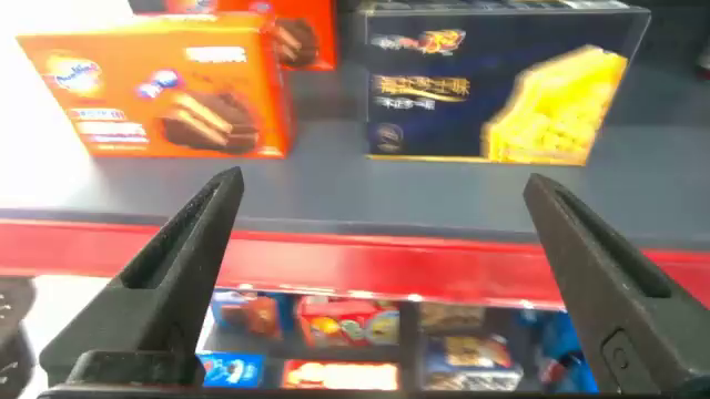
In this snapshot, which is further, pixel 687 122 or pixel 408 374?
pixel 408 374

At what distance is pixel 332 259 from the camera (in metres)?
0.233

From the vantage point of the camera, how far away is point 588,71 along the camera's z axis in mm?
222

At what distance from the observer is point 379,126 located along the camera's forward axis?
262 millimetres

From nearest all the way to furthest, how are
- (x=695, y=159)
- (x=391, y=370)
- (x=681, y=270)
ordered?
1. (x=681, y=270)
2. (x=695, y=159)
3. (x=391, y=370)

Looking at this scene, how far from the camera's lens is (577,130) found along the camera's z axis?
24.9 cm

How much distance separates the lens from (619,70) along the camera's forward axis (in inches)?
8.69

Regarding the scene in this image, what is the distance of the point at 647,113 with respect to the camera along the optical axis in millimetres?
330

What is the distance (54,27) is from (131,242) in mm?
154

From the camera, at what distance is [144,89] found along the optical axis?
262 mm

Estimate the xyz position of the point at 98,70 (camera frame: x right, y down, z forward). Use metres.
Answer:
(-0.183, -0.095, 0.255)

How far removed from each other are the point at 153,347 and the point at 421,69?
21.3cm

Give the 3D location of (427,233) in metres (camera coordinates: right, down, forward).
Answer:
(0.045, 0.019, 0.228)

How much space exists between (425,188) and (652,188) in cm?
16.0

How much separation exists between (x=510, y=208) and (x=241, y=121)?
0.200m

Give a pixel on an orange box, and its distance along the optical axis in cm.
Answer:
(166, 90), 26.0 cm

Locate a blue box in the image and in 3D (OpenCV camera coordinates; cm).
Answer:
[505, 82], at (9.6, -7.8, 23.1)

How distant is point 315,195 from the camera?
0.834 ft

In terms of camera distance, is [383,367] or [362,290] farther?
[383,367]
